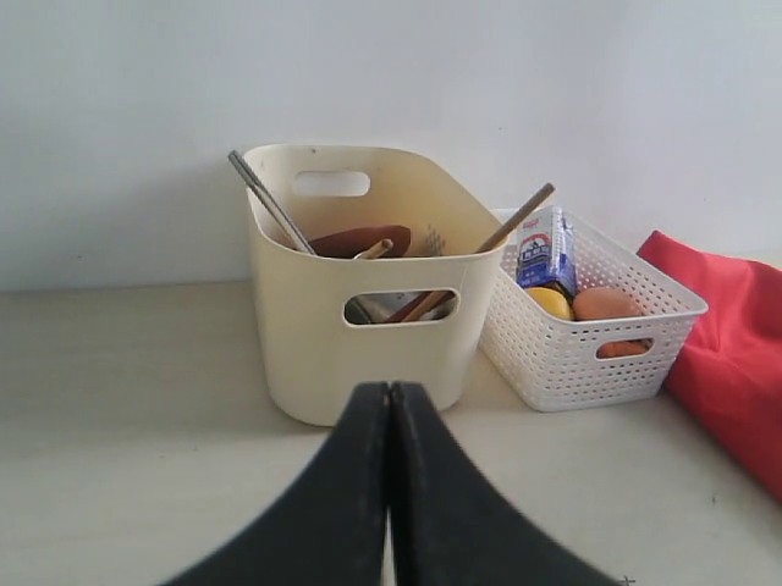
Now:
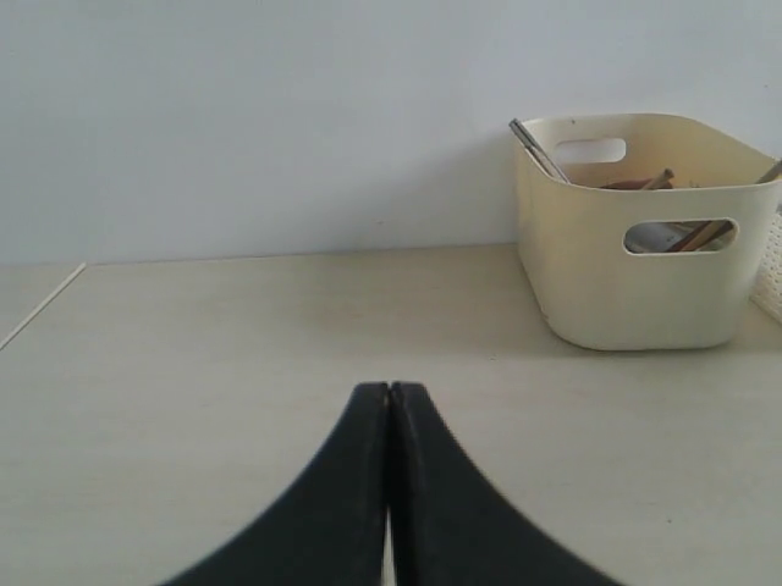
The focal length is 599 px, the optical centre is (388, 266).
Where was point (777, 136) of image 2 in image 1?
[509, 178]
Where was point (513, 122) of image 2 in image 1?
[233, 155]
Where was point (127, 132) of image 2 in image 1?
out of view
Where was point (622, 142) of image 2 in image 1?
[365, 176]
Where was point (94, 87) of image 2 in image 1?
out of view
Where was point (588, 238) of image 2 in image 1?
[306, 308]
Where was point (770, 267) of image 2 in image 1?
[496, 320]
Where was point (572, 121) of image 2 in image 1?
[311, 151]
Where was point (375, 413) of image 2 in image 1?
on the gripper
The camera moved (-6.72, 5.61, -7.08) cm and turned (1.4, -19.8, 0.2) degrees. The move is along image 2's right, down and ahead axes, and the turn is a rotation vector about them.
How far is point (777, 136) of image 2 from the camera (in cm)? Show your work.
Match in image 1: (509, 178)
Lens distortion: small
With the camera's turn undone = (509, 178) rotated by (-1.4, 19.8, -0.2) degrees = (750, 180)
Disparity in y = 180 - 136 = 44 px
Pixels from centre = 180 - 266 = -86 px
Depth = (focal length * move down - pixels from centre * move ahead) / disparity = (599 * 5.61 - (-86) * (-7.08)) / 44 = (3360.39 - 608.88) / 44 = 2751.51 / 44 = 62.5 cm
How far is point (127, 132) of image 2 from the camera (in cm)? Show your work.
Match in image 1: out of view, so can't triangulate
Estimated depth ≈ 61.0 cm
